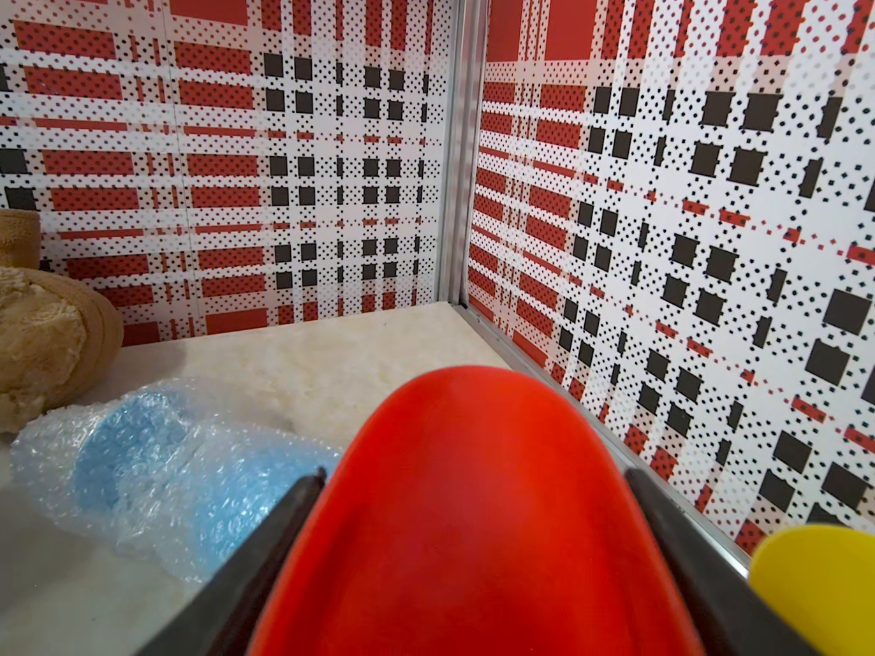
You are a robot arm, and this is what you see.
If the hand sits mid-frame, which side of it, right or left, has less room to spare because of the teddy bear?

left

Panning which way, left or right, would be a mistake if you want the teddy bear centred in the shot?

right

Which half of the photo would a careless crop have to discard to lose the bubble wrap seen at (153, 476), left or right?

left

